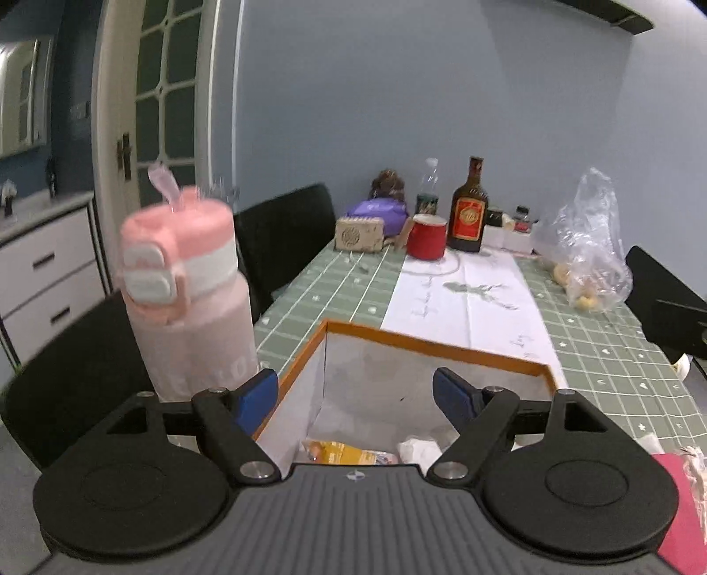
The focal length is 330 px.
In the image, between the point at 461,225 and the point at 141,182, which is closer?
the point at 461,225

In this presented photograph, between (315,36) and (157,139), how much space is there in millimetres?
878

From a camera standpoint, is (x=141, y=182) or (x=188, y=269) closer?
(x=188, y=269)

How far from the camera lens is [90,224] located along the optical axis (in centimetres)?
124.7

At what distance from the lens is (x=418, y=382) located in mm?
290

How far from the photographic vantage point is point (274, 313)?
512 millimetres

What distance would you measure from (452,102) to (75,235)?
5.612ft

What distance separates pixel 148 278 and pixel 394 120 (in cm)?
92.7

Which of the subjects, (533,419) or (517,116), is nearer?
(533,419)

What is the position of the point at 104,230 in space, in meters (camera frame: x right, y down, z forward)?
(-1.270, -0.343, 1.304)

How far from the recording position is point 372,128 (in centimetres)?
89.3

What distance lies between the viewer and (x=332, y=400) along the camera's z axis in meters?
0.324

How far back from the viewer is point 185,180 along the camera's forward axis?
4.063 ft

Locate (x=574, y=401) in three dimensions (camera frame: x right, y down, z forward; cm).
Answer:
(6.6, 3.1, 7.9)

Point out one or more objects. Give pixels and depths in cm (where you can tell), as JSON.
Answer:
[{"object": "pink sheet", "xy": [684, 501]}, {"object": "red mug", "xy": [426, 236], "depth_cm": 71.6}, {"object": "pink water bottle", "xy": [188, 291]}, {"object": "dark bottle", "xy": [468, 207], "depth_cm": 76.9}, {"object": "orange-rimmed white box", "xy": [435, 347], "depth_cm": 27.6}, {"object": "small speaker", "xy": [358, 234], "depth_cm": 74.1}]

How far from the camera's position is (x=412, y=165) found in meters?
0.919

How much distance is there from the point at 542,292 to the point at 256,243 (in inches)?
24.08

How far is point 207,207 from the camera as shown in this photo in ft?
0.523
